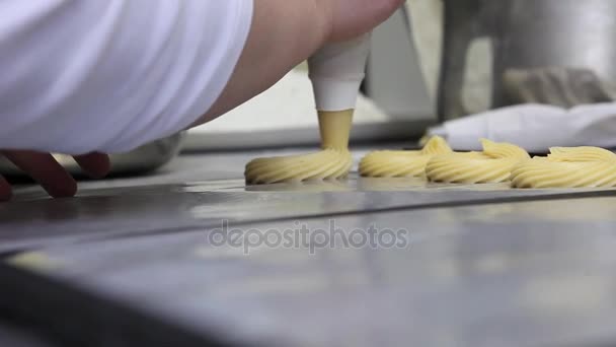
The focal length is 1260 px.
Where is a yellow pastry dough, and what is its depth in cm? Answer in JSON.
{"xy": [476, 164], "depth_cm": 83.8}
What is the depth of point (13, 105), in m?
0.656
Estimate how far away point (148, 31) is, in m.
0.670
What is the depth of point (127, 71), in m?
0.671
